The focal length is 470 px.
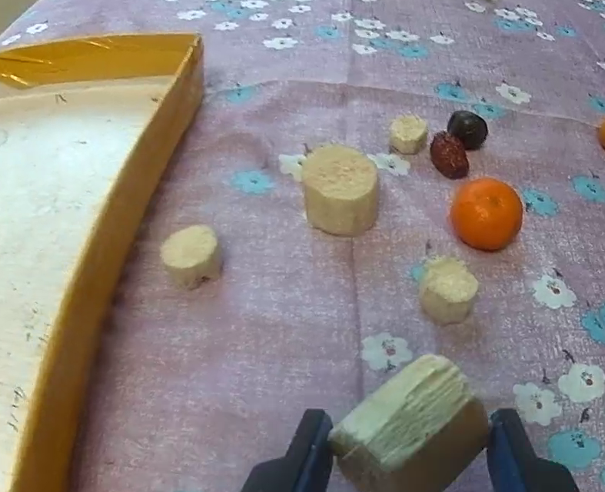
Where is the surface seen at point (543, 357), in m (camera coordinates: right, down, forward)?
(0.104, 0.048, 0.182)

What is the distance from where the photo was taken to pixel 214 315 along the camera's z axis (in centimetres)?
20.3

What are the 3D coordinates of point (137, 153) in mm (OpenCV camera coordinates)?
(-81, -45, 217)

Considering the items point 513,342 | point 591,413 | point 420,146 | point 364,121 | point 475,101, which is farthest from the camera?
point 475,101

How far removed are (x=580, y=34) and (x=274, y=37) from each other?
0.328 metres

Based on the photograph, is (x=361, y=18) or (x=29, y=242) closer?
(x=29, y=242)

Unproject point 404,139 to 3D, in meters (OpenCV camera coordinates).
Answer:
(0.056, -0.061, 0.259)

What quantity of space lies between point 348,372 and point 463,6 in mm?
413

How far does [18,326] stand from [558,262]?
271 millimetres

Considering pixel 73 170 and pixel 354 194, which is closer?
pixel 354 194

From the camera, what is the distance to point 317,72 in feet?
1.060

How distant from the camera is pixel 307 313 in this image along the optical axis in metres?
0.203

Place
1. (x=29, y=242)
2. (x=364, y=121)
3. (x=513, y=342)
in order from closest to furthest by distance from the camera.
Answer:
(x=513, y=342), (x=29, y=242), (x=364, y=121)

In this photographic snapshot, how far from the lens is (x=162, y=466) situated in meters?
0.161

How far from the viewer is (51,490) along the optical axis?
0.139 m

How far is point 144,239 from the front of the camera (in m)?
0.232

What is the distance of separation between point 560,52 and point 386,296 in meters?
0.339

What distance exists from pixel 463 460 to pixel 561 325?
0.371 ft

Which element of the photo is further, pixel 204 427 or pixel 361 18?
pixel 361 18

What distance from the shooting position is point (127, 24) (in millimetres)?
401

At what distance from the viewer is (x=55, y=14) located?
0.439 m

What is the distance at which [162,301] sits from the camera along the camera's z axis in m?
0.208

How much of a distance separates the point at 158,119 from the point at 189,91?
0.164 feet
